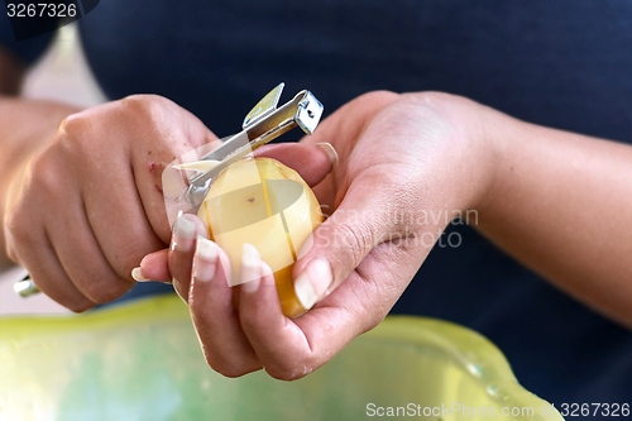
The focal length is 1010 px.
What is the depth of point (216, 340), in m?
0.384
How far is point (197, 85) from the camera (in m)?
0.581
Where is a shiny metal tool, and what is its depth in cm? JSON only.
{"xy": [242, 147], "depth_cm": 39.9}
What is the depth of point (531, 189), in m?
0.507
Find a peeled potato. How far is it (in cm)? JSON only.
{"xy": [263, 219], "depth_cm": 39.4}
